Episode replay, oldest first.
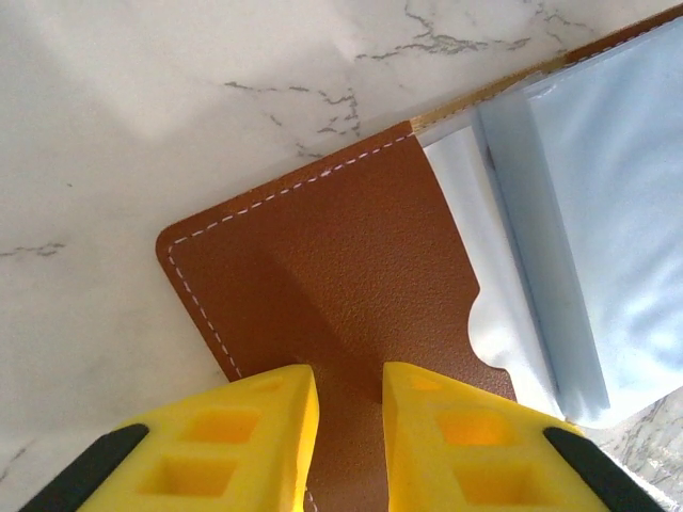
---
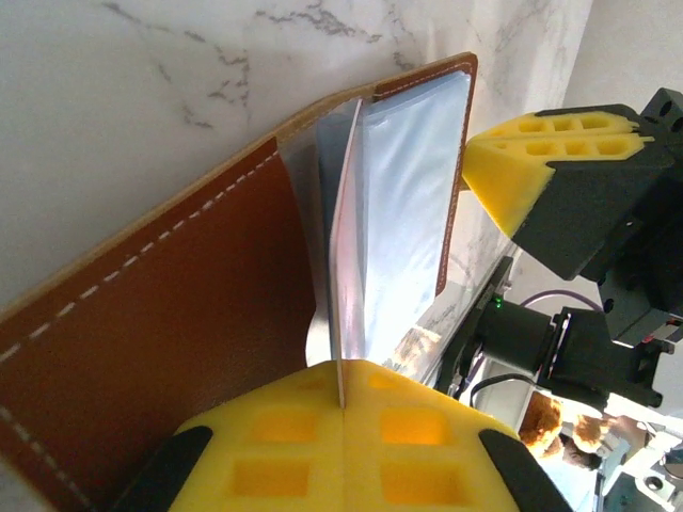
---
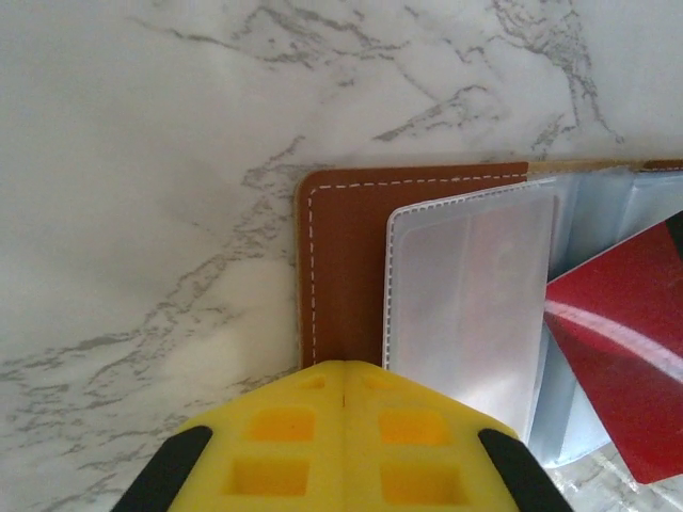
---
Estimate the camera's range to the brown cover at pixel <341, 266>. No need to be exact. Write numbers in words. Eight centimetres.
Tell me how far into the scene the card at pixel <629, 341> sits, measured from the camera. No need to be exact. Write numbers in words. Eleven centimetres.
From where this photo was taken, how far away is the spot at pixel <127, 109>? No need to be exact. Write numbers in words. Six centimetres.
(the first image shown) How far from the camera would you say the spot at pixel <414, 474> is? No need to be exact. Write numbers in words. Six centimetres.
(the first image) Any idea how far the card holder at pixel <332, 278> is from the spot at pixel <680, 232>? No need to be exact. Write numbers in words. Nine centimetres.
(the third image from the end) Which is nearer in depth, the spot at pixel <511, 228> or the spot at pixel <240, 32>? The spot at pixel <240, 32>.
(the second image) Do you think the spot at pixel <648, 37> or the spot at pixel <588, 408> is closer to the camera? The spot at pixel <588, 408>.
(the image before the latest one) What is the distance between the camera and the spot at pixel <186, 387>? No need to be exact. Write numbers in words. Eight centimetres.
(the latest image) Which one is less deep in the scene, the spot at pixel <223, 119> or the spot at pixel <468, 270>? The spot at pixel <223, 119>.
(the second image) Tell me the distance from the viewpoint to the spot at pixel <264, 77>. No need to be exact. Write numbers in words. Eight centimetres.
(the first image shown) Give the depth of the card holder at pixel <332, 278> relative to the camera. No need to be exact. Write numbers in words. Nine centimetres.
